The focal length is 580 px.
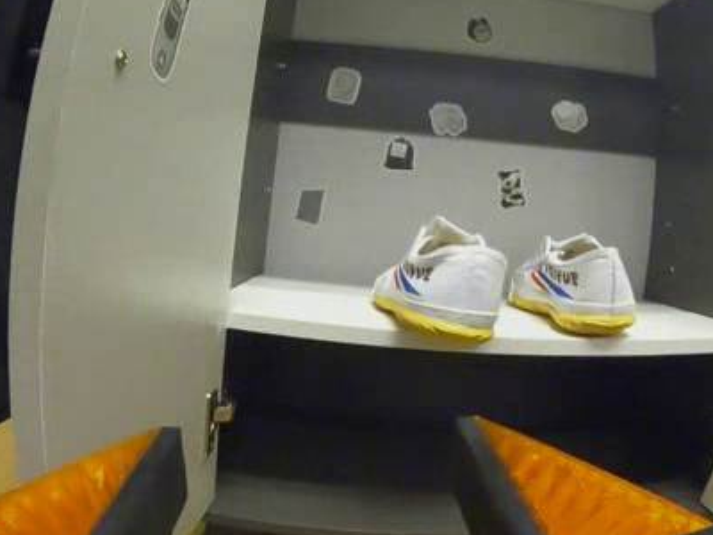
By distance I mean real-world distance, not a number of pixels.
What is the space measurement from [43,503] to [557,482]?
0.114 meters

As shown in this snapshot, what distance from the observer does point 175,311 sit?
1.044ft

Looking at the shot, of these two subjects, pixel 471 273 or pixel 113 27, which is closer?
pixel 113 27

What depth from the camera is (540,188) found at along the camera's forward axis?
674 millimetres

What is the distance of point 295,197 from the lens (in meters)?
0.688

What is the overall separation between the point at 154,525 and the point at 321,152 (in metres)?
0.602

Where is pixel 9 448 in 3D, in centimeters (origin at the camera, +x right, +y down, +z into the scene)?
(-47.2, 31.4, 66.3)

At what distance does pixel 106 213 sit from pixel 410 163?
506mm

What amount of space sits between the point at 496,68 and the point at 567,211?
22.1cm

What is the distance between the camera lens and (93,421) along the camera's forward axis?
0.224 meters

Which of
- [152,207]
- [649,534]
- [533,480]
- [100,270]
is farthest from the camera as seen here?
[152,207]

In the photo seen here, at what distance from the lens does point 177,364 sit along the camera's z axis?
1.085 ft

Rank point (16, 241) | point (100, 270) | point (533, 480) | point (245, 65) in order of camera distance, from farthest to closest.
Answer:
point (245, 65) → point (100, 270) → point (16, 241) → point (533, 480)

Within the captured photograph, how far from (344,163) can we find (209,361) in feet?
1.203

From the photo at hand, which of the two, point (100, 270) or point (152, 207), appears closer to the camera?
point (100, 270)

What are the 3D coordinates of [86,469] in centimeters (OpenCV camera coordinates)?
(-6.5, 6.0, 12.3)

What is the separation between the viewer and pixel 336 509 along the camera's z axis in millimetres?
454

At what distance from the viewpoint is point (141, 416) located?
0.917ft

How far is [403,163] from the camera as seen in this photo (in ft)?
2.220

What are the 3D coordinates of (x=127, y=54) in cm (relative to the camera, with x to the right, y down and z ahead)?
(-9.4, -9.6, 20.3)

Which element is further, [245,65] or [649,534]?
[245,65]

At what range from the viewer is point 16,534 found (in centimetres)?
9.0

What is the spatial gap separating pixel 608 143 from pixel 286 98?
0.415 metres
